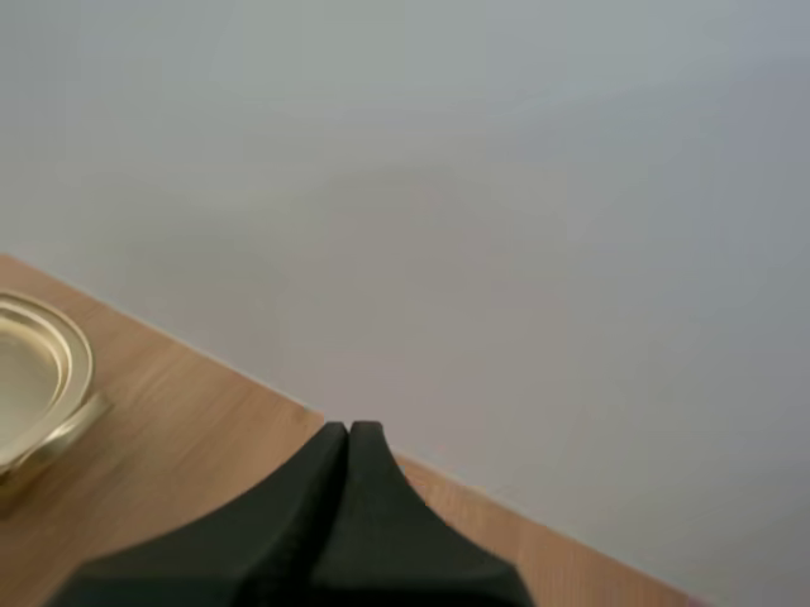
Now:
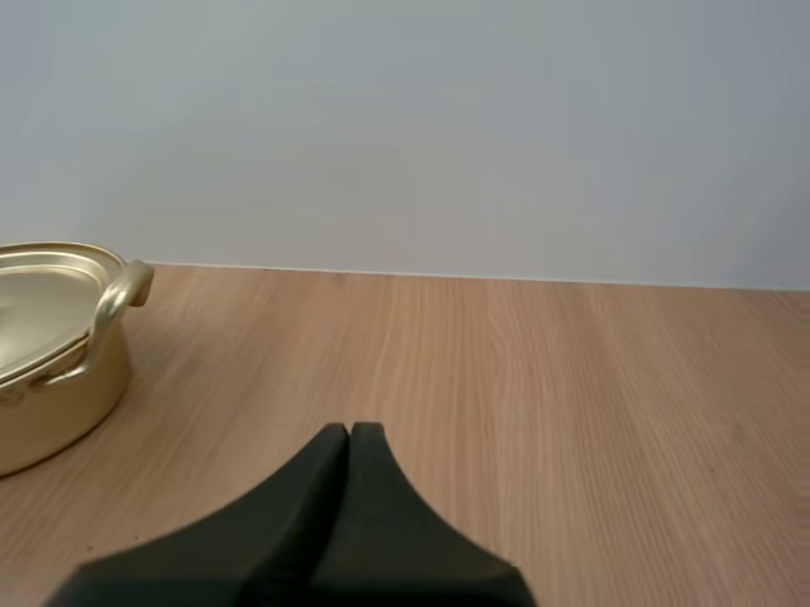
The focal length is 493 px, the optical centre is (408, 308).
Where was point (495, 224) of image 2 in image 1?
[464, 433]
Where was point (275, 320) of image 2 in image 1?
[220, 445]
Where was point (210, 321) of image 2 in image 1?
[159, 421]
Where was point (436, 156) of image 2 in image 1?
[434, 357]
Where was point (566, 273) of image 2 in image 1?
[510, 499]
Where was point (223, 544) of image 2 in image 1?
on the gripper
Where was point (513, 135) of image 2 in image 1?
[510, 373]
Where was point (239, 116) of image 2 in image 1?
[271, 246]
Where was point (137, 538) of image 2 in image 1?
out of view
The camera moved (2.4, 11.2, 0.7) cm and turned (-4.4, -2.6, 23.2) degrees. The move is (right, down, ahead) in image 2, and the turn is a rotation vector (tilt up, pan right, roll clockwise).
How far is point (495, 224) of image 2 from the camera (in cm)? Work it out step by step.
Match in image 1: (464, 433)
Lens distortion: small
With the camera's turn undone = (464, 433) rotated by (4.4, 2.6, -23.2) degrees = (522, 359)
Shift in y = 359 - 224 = 135 px
Pixels from centre = 359 - 308 = 51 px
Depth = (focal length · move down - pixels from centre · move ahead) / shift = (493 · 11.2 - 51 · 0.7) / 135 = (5521.6 - 35.7) / 135 = 5485.9 / 135 = 40.6 cm
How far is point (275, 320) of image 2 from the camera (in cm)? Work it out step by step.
Match in image 1: (220, 445)
Lens distortion: small
With the camera's turn undone = (220, 445) rotated by (4.4, 2.6, -23.2) degrees = (307, 460)
Shift in y = 460 - 320 = 140 px
Pixels from centre = 460 - 308 = 152 px
Depth = (focal length · move down - pixels from centre · move ahead) / shift = (493 · 11.2 - 152 · 0.7) / 140 = (5521.6 - 106.4) / 140 = 5415.2 / 140 = 38.7 cm
